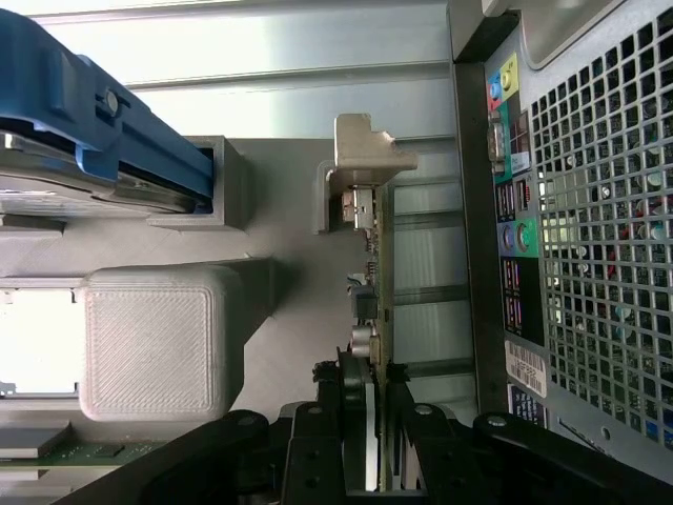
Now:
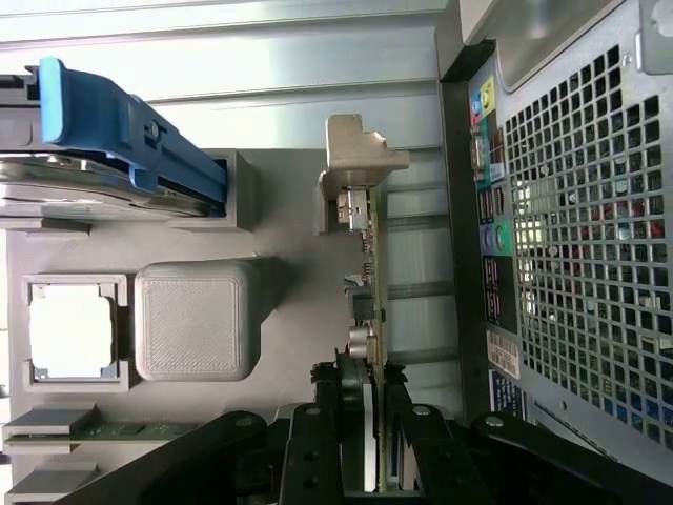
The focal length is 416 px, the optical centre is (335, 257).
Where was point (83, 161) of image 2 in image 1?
[8, 135]
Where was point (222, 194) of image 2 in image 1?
[208, 187]
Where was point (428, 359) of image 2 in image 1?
[439, 371]
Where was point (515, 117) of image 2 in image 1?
[544, 98]
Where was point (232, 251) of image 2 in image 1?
[221, 253]
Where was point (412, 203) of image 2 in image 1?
[421, 199]
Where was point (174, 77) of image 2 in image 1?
[158, 59]
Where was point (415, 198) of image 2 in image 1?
[425, 193]
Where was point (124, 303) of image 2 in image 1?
hidden
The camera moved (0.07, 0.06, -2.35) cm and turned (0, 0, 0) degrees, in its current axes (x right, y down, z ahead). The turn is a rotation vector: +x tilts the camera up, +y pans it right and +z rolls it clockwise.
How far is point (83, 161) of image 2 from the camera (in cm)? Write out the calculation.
In image 1: (8, 135)
Lens distortion: small
Corrected for the turn = (8, 135) rotated by (0, 0, 0) degrees = (8, 135)
Shift in x = 8 - 83 = -75 px
Pixels from centre = 8 - 335 = -327 px
Depth = (focal length * move right - pixels from centre * move ahead) / shift = (416 * 0.07 - (-327) * (-2.35)) / (-75) = (29.12 - 768.45) / (-75) = -739.33 / (-75) = 9.9 cm
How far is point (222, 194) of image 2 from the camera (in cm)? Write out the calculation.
In image 1: (208, 187)
Lens distortion: small
Corrected for the turn = (208, 187) rotated by (0, 0, 0) degrees = (208, 187)
Shift in x = 208 - 222 = -14 px
Pixels from centre = 208 - 335 = -127 px
Depth = (focal length * move right - pixels from centre * move ahead) / shift = (416 * 0.07 - (-127) * (-2.35)) / (-14) = (29.12 - 298.45) / (-14) = -269.33 / (-14) = 19.2 cm
